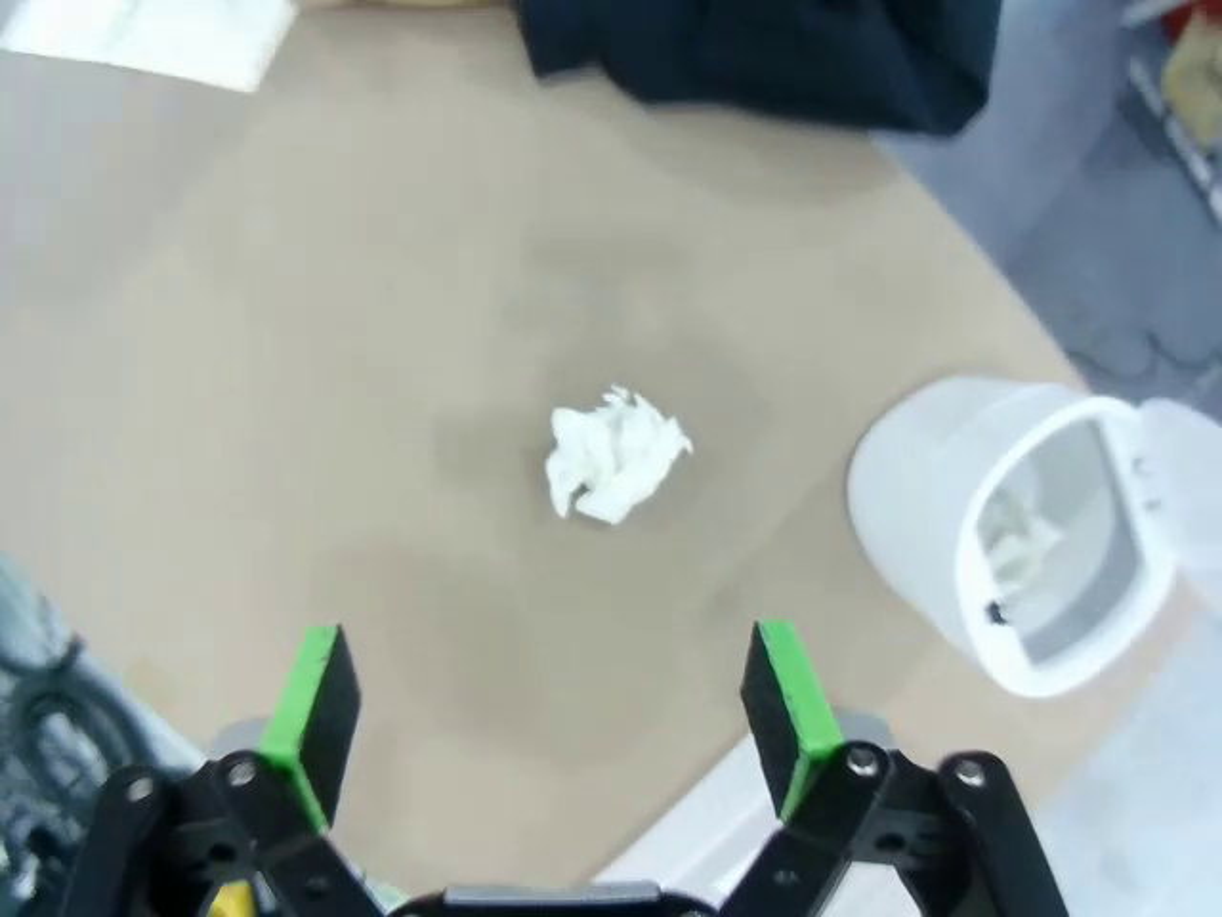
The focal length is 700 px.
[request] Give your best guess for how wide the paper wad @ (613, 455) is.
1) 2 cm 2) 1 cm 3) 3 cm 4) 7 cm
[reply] 4
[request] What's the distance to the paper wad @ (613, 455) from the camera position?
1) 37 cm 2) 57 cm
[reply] 1
